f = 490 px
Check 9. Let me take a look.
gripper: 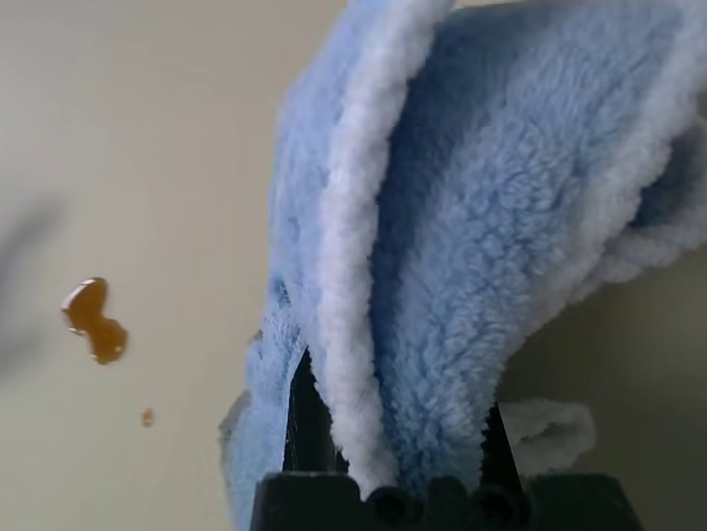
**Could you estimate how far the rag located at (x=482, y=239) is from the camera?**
82 millimetres.

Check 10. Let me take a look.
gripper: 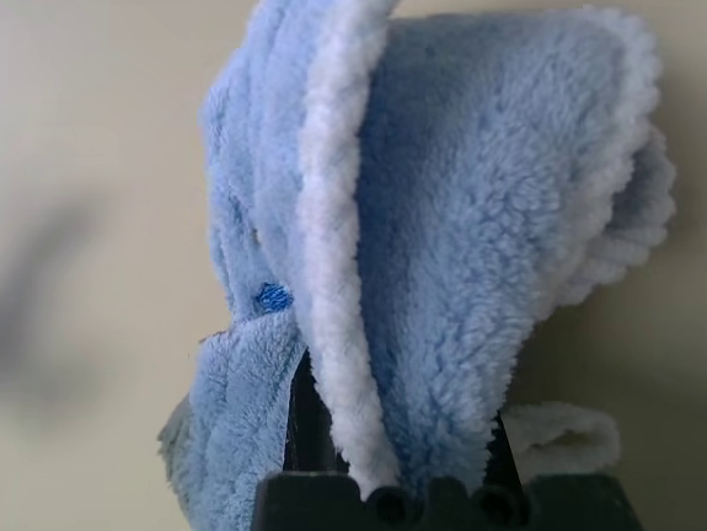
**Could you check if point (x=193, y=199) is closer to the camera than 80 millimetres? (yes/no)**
no

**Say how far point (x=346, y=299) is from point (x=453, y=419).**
About 27 millimetres, straight-line.

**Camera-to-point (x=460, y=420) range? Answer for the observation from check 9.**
83 millimetres from the camera.

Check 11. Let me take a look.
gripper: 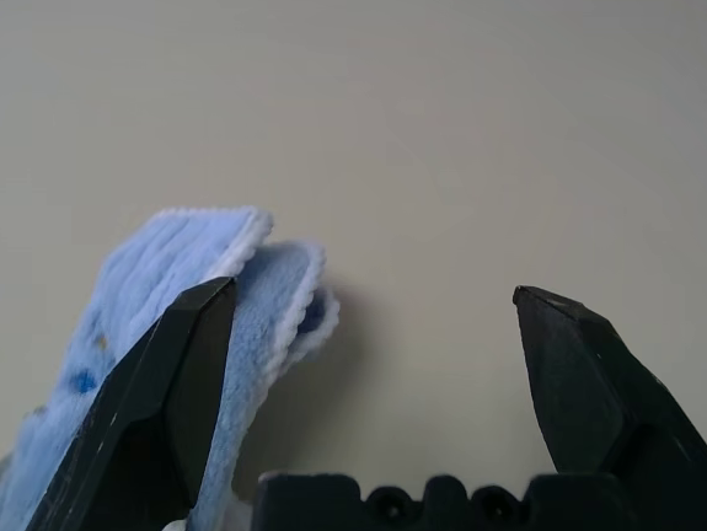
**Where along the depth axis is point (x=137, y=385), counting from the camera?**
78 millimetres from the camera.

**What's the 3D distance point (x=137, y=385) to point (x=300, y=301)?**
Around 94 millimetres, point to point.

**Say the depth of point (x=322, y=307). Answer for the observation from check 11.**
189 millimetres from the camera.

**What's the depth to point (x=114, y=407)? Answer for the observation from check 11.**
Roughly 74 millimetres.

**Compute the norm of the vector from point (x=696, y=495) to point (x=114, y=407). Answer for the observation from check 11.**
I get 85 millimetres.

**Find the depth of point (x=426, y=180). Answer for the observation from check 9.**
Looks like 85 millimetres.

